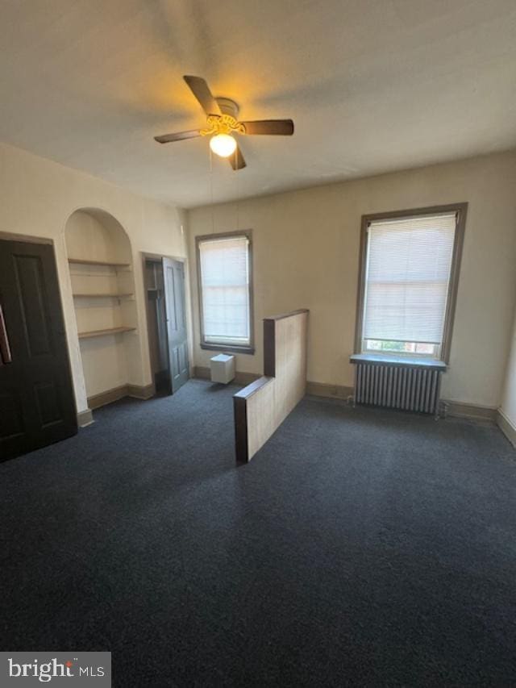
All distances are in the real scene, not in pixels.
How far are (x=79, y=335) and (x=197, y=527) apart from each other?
2722mm

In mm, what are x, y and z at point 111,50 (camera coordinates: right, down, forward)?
(-830, -1665, 1557)

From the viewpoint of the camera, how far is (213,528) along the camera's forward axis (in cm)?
183

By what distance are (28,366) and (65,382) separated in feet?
1.29

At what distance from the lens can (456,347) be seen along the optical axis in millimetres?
3254

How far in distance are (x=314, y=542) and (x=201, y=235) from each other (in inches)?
172

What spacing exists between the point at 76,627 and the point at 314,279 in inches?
150

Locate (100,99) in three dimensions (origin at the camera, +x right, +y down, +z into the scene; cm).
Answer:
(-112, -174, 195)

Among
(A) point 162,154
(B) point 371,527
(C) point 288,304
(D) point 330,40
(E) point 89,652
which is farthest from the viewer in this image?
(C) point 288,304

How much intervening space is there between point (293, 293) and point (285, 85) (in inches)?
96.2

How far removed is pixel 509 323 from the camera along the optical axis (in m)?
3.01

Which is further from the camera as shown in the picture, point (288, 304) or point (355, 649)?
point (288, 304)

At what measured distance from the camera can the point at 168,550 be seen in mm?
1688

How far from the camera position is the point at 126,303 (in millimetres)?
3980

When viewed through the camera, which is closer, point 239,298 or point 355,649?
point 355,649

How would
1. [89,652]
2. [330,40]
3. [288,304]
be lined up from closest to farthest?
[89,652] → [330,40] → [288,304]

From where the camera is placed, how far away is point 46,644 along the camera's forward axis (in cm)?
123

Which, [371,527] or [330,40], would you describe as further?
[371,527]

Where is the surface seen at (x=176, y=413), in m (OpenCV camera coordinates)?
(-1.06, 0.91, 3.58)

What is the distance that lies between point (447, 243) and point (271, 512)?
337 cm

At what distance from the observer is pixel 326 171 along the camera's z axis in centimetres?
321

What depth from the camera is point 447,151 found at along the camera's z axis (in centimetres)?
276

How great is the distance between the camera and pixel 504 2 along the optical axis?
131 cm
